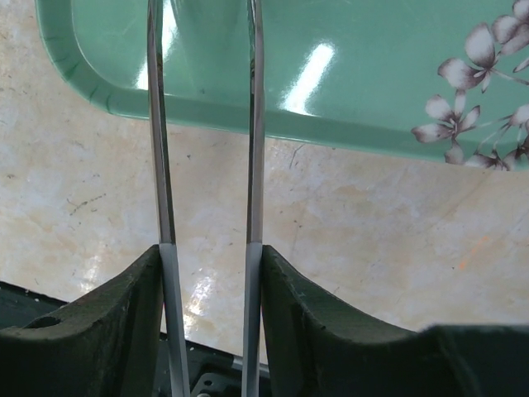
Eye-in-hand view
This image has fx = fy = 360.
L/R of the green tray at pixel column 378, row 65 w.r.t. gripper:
Right.
